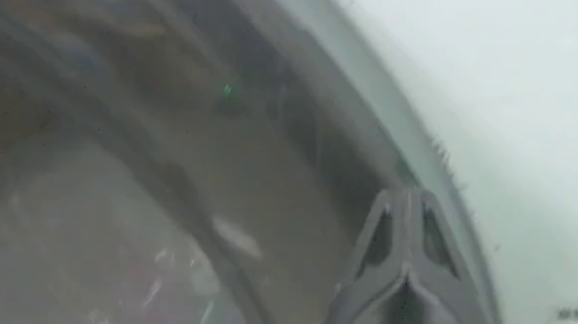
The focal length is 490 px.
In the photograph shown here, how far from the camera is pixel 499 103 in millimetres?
125

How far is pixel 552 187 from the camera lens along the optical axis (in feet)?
0.410

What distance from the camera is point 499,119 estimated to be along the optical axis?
12.7cm

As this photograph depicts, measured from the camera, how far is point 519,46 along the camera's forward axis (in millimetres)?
118

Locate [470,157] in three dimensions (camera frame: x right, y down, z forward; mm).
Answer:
(52, -1, 133)

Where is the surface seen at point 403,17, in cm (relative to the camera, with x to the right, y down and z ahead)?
(3.1, -4.0, 13.1)

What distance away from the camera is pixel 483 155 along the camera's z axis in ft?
0.431

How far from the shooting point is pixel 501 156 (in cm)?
12.9

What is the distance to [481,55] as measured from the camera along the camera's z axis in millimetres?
124

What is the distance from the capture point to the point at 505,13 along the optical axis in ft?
0.387

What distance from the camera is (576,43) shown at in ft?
0.365
